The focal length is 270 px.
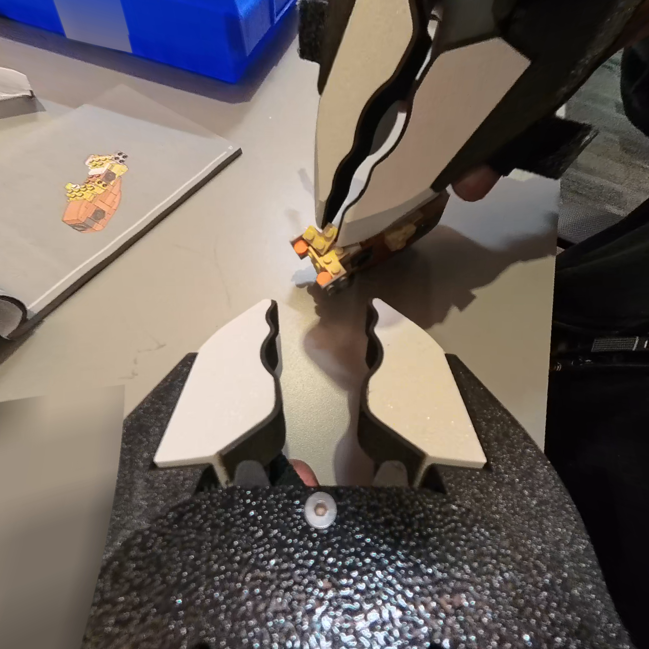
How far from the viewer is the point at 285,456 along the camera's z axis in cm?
14.0

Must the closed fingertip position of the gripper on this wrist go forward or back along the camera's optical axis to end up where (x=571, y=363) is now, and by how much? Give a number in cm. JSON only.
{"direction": "forward", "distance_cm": 2.9}

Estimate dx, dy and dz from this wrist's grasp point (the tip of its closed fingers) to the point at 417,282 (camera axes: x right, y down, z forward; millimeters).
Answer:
(66, -19, 48)

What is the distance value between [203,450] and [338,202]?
0.406ft

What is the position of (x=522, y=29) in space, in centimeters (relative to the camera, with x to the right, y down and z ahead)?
(5.7, -8.5, 7.9)

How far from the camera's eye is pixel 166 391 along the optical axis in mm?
77

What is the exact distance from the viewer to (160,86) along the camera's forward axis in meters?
0.24

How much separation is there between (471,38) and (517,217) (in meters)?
0.18

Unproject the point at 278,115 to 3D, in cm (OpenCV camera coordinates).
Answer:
(-4.1, -18.8, 24.5)

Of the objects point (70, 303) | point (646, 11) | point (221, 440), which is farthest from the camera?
point (70, 303)

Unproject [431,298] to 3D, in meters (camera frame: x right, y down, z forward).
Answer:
(0.074, -0.018, 0.187)

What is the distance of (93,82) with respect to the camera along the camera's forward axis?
237 mm

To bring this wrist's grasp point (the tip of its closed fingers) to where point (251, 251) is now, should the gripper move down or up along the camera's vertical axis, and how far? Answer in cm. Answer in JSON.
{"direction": "up", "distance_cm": 3.9}

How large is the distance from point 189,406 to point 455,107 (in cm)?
12.7

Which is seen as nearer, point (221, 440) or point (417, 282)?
point (221, 440)

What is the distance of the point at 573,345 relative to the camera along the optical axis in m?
0.18

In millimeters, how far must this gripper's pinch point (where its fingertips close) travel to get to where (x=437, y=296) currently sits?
92

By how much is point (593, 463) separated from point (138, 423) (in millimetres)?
200

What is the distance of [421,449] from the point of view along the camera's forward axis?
0.206ft

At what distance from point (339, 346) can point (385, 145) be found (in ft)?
0.63

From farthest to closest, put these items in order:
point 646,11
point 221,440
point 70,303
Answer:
point 70,303 → point 646,11 → point 221,440

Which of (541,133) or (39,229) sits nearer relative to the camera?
(541,133)

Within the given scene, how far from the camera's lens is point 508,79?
8.4 centimetres

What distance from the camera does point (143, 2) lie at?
216 mm

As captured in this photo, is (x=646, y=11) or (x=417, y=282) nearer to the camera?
(x=646, y=11)

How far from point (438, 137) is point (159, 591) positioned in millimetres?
139

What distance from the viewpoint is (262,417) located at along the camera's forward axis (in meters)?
0.07
